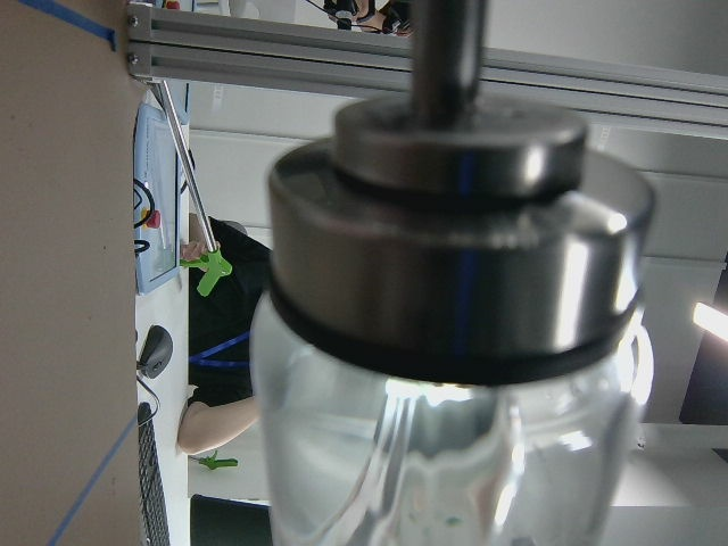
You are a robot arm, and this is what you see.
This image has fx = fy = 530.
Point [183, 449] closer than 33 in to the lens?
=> No
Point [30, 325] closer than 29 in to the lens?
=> Yes
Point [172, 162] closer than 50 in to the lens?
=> Yes
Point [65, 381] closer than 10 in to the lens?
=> No
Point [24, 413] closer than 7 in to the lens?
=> No
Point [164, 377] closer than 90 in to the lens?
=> Yes
